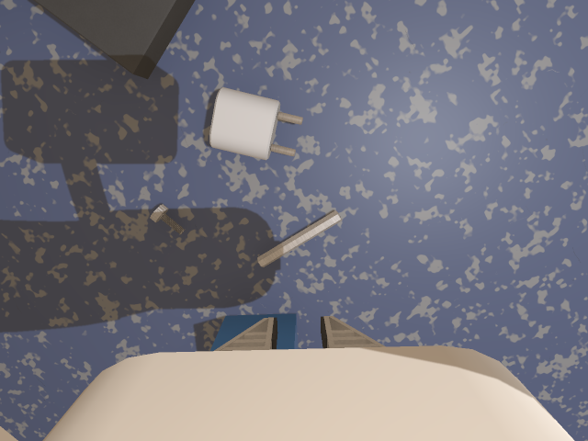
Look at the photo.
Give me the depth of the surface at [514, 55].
about 212 mm
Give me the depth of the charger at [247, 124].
about 205 mm
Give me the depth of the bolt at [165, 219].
about 235 mm
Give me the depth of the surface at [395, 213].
about 237 mm
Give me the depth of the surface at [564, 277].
about 243 mm
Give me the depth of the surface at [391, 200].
about 235 mm
